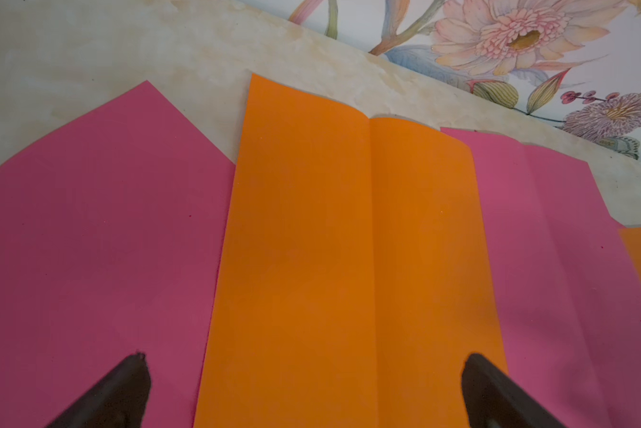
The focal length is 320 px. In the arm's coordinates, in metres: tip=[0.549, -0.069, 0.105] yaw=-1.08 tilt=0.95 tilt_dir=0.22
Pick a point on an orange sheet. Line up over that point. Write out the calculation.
Orange sheet: pixel (346, 329)
Where the gripper would land: (247, 364)
Offset right in the picture ≈ 0.060 m
Offset up in the picture ≈ 0.018 m
Picture right, in the arm's axes = (cos(yaw), sin(yaw)) = (cos(-1.08), sin(-1.08)) = (0.471, -0.882)
Picture up, in the arm's axes = (-sin(yaw), cos(yaw)) = (0.882, 0.471)
Move = offset right * picture right + offset up * picture up = 0.060 * (0.471, -0.882) + 0.018 * (0.882, 0.471) = (0.044, -0.044) m
Target = tip + move = (0.549, -0.069) + (0.044, -0.044) = (0.593, -0.113) m
Length of the move = sqrt(0.044^2 + (-0.044)^2) = 0.062 m
Already lined up (within 0.02 m)? 0.062 >= 0.02, so no
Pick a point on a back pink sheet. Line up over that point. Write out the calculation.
Back pink sheet: pixel (60, 272)
Where the gripper would land: (247, 364)
Offset right in the picture ≈ -0.095 m
Offset up in the picture ≈ 0.038 m
Picture right, in the arm's axes = (cos(yaw), sin(yaw)) = (cos(-1.08), sin(-1.08)) = (0.471, -0.882)
Picture up, in the arm's axes = (-sin(yaw), cos(yaw)) = (0.882, 0.471)
Move = offset right * picture right + offset up * picture up = -0.095 * (0.471, -0.882) + 0.038 * (0.882, 0.471) = (-0.011, 0.102) m
Target = tip + move = (0.549, -0.069) + (-0.011, 0.102) = (0.538, 0.033) m
Length of the move = sqrt((-0.011)^2 + 0.102^2) = 0.103 m
Already lined up (within 0.02 m)? 0.103 >= 0.02, so no
